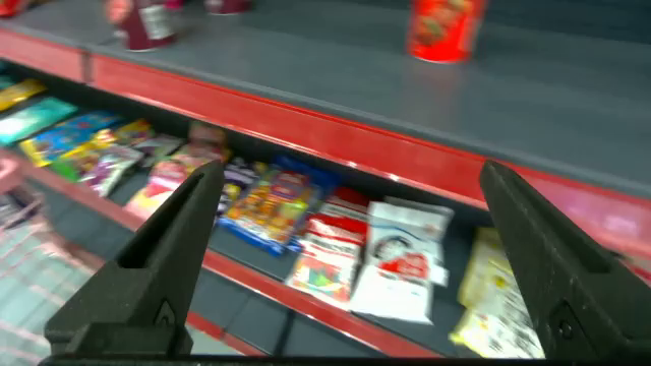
The distance from the camera to the red can at pixel [442, 28] is 35.1 cm.
The distance separating the red can at pixel [442, 28] and the point at [311, 204] is roughly 47.1 cm.
In the real scene, the point at [160, 148] and the point at [310, 190] are separated by 47.2 cm, point to point.
